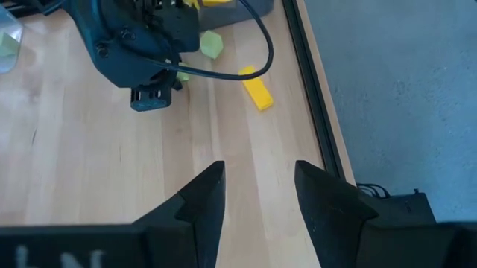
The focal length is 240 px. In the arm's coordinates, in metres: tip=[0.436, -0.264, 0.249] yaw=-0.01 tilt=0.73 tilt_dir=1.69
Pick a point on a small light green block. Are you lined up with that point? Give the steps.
Small light green block: pixel (211, 40)
Where the gripper would land if lowered straight down: (264, 209)
Offset right in the picture ≈ -0.079 m
Offset up in the picture ≈ 0.270 m
Picture right, in the arm's axes = (cos(yaw), sin(yaw)) = (cos(-0.01), sin(-0.01)) = (1.000, -0.010)
Picture up, in the arm's axes = (-sin(yaw), cos(yaw)) = (0.010, 1.000)
Move = offset right · picture right + offset up · picture up = -0.079 · (1.000, -0.010) + 0.270 · (0.010, 1.000) = (-0.076, 0.271) m
Target = tip + move = (0.436, -0.264) + (-0.076, 0.271) = (0.360, 0.007) m
Length of the move = √((-0.076)² + 0.271²) = 0.281 m
Lined up (within 0.02 m)? 0.281 ≥ 0.02, so no
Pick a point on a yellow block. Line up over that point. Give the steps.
Yellow block: pixel (254, 85)
Where the gripper would land if lowered straight down: (264, 209)
Offset right in the picture ≈ -0.009 m
Offset up in the picture ≈ 0.190 m
Picture right, in the arm's axes = (cos(yaw), sin(yaw)) = (cos(-0.01), sin(-0.01)) = (1.000, -0.010)
Picture up, in the arm's axes = (-sin(yaw), cos(yaw)) = (0.010, 1.000)
Move = offset right · picture right + offset up · picture up = -0.009 · (1.000, -0.010) + 0.190 · (0.010, 1.000) = (-0.007, 0.190) m
Target = tip + move = (0.436, -0.264) + (-0.007, 0.190) = (0.429, -0.074) m
Length of the move = √((-0.007)² + 0.190²) = 0.190 m
Lined up to begin with (within 0.02 m)? 0.190 ≥ 0.02, so no
